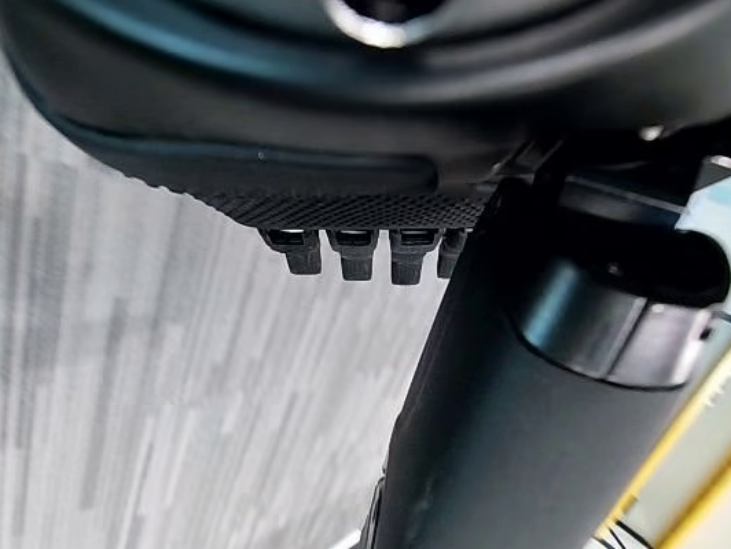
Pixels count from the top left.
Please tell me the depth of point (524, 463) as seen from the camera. 5.7 cm
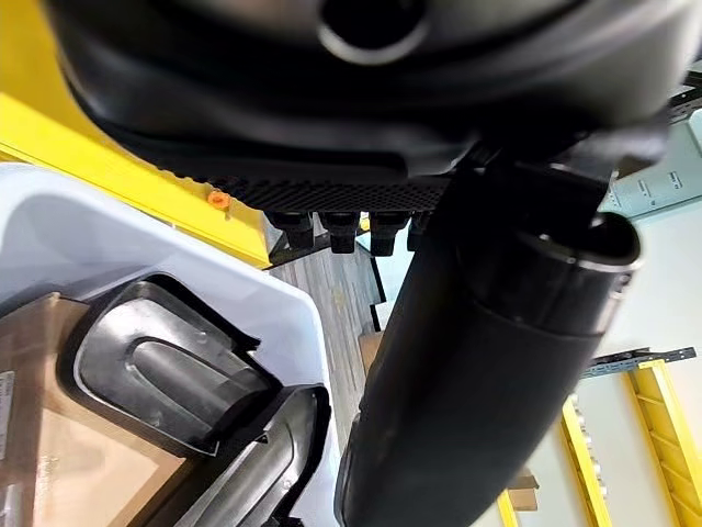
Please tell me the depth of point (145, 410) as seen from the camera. 29.4 cm
